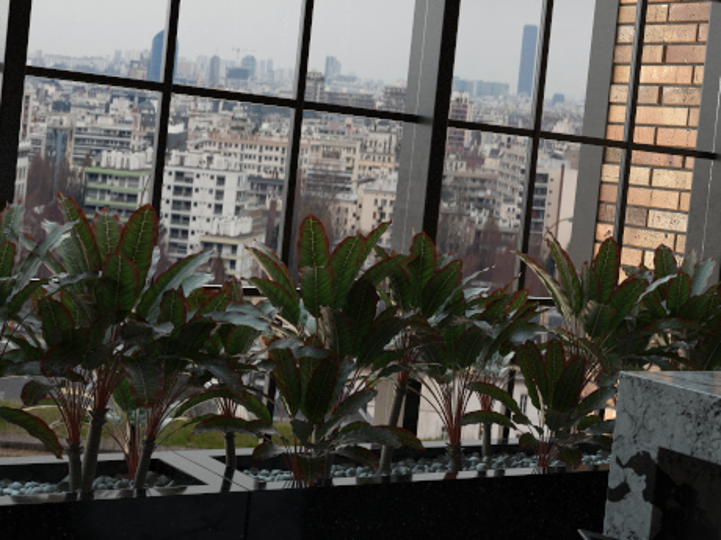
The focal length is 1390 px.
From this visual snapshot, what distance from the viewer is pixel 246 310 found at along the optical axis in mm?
3090

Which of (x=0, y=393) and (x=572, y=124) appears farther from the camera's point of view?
(x=572, y=124)

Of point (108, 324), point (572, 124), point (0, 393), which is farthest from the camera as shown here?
point (572, 124)

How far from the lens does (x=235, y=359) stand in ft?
10.5

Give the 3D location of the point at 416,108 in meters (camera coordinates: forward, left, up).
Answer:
(3.90, -0.16, 0.45)

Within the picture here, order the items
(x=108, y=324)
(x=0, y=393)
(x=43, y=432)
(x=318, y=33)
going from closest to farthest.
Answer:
(x=43, y=432), (x=108, y=324), (x=0, y=393), (x=318, y=33)

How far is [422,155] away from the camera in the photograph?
387 cm

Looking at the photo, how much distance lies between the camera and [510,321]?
3.49 meters

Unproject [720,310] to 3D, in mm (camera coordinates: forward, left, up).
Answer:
(3897, -1007, -113)

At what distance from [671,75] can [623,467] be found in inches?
96.9

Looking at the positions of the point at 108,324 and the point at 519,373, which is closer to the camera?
the point at 108,324

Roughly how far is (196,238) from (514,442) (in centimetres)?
108

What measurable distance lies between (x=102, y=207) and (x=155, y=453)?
0.61 meters

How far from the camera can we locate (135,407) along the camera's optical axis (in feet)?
10.5

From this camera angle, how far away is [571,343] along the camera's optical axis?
3.78 metres

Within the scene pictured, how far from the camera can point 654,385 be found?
86.3 inches

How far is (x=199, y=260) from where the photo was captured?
3027 millimetres

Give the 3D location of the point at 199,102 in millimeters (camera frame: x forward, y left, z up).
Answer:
(3517, 408, 426)

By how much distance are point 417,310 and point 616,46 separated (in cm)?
132

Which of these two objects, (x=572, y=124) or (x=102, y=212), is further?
(x=572, y=124)

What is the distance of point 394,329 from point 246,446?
2.22 ft

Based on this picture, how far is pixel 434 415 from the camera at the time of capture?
160 inches

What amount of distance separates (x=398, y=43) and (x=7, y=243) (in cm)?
151
